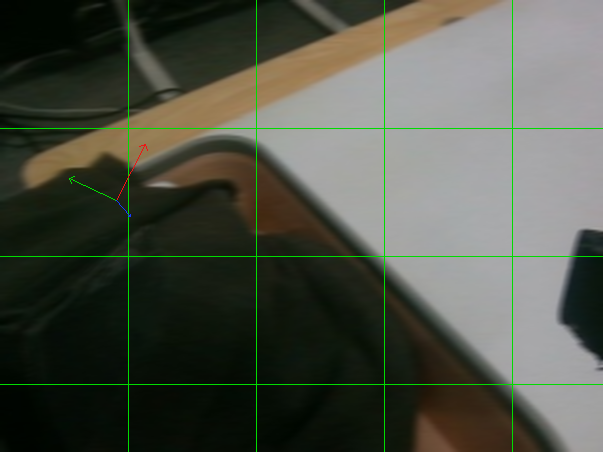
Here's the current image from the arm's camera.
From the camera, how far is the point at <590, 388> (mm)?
244 mm
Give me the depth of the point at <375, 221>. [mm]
329 mm
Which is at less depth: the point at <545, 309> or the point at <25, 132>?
the point at <545, 309>
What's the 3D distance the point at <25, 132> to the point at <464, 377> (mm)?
1567 mm
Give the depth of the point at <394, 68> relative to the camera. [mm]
455 mm
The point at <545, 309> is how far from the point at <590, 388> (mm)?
55 mm
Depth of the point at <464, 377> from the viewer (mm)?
252 mm
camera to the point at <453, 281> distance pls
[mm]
293 mm
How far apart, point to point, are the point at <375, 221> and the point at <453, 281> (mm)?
76 mm
